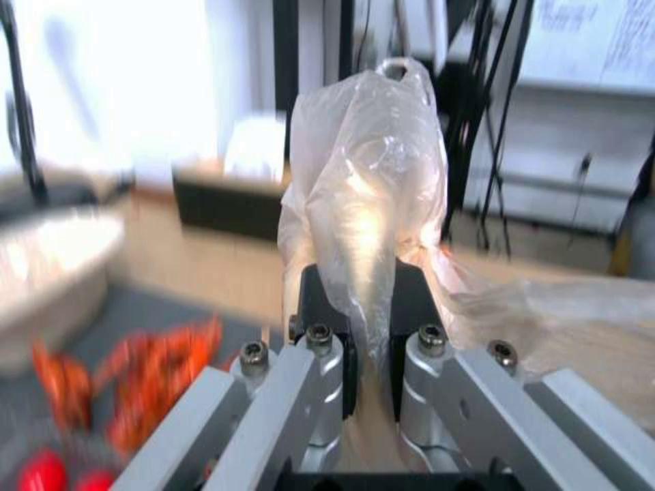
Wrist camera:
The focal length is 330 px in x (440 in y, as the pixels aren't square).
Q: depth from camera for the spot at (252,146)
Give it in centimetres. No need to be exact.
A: approx. 54 centimetres
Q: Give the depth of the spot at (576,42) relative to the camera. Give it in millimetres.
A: approx. 1786 millimetres
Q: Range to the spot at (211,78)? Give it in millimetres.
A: approx. 586 millimetres
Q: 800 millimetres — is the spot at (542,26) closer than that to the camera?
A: no
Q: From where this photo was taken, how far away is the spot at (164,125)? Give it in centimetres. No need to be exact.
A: approx. 60 centimetres
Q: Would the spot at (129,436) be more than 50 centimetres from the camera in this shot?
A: no
